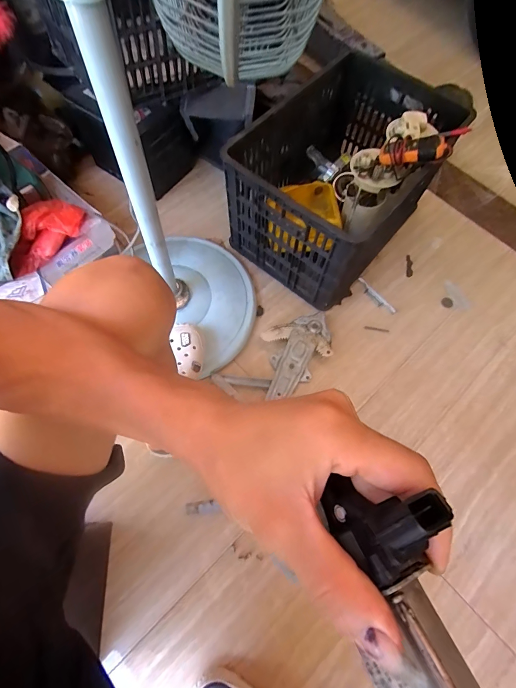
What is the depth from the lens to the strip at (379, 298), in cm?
87.9
